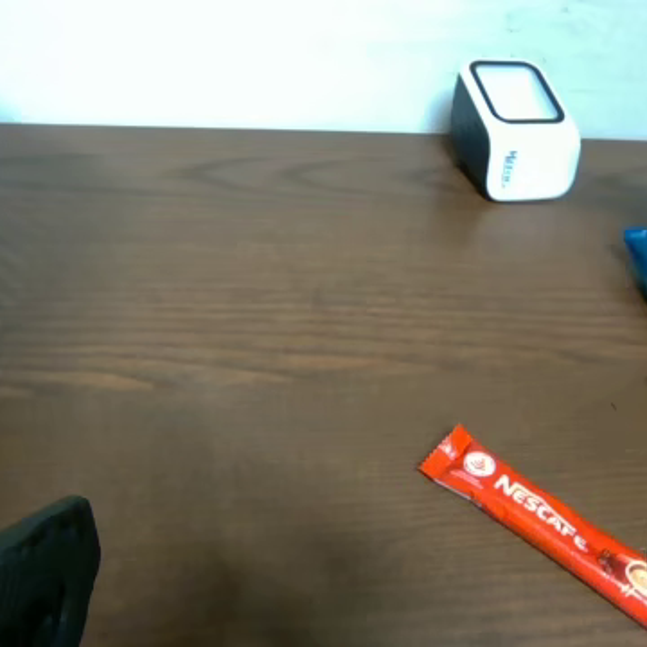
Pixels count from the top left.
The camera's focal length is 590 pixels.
Prompt: Estimate the white barcode scanner's real width, not how big it looks in the image.
A) 2.4 centimetres
B) 11.4 centimetres
C) 5.2 centimetres
D) 25.1 centimetres
Response: B)

